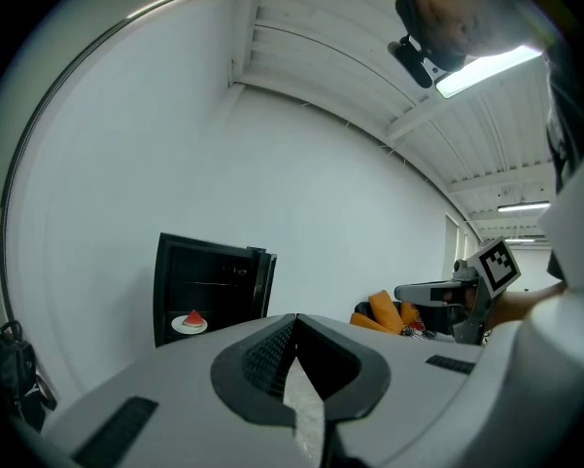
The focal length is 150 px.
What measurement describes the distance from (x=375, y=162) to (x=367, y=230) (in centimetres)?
90.9

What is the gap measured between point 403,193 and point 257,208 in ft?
6.35

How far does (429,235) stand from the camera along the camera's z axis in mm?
1849

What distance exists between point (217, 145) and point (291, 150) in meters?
0.69

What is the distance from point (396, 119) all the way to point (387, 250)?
1682mm

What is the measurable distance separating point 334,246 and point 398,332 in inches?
42.93

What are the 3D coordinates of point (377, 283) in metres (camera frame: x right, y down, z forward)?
(0.967, 0.559, 1.466)

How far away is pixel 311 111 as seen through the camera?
1422 millimetres

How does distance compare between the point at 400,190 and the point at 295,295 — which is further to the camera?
the point at 400,190

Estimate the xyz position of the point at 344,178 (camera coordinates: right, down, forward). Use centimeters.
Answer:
(55.3, -59.1, 145.4)

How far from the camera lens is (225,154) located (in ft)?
3.76

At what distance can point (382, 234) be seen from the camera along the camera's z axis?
5.019 ft

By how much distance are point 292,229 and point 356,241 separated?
0.68 meters

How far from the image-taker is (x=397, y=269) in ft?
5.13

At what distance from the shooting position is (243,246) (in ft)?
3.82

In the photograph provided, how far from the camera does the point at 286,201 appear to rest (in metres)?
1.28

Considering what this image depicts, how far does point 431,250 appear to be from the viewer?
184.8cm

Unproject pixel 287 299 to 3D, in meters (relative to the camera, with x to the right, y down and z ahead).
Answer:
(-0.045, 0.580, 1.235)

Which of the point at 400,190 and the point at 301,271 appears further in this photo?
the point at 400,190

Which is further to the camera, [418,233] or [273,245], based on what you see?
[418,233]

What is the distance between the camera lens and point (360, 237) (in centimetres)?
144.8
